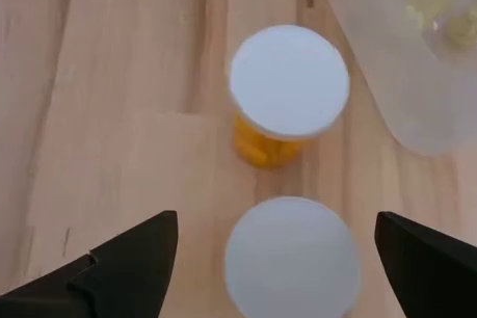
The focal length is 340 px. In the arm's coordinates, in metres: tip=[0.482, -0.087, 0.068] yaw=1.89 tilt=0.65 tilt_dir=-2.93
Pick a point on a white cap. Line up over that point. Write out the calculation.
White cap: at (291, 263)
Going straight down, the gripper lands at: (280, 223)
Error right in the picture ≈ 0.003 m
Error up in the picture ≈ -0.013 m
Picture right, in the arm's axes = (cos(yaw), sin(yaw)) = (cos(1.89), sin(1.89)) = (-0.314, 0.949)
Picture up, in the arm's axes = (-sin(yaw), cos(yaw)) = (-0.949, -0.314)
Move = error right × picture right + error up × picture up = 0.003 × (-0.314, 0.949) + (-0.013) × (-0.949, -0.314) = (0.011, 0.007) m
New position = tip + move = (0.482, -0.087) + (0.011, 0.007) = (0.493, -0.080) m
Distance to move = √(0.011² + 0.007²) = 0.013 m
Lined up to begin with (within 0.02 m)? 0.013 < 0.02, so yes
